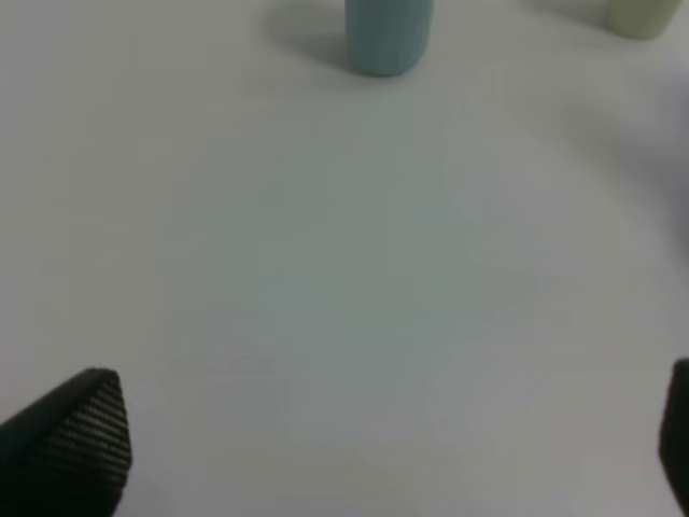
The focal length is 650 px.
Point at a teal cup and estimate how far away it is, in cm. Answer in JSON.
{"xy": [388, 32], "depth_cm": 44.2}
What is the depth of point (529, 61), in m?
0.493
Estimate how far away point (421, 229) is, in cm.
39.2
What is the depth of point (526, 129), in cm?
44.6
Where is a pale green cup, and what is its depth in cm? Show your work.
Pixel: (646, 16)
Opposite edges: (602, 20), (671, 20)
Apparent span = 671 - 602 = 69 px
Real span: about 5.0 cm
Distance from the camera = focal length * real span / apparent span = 650 * 5.0 / 69 = 47.1 cm
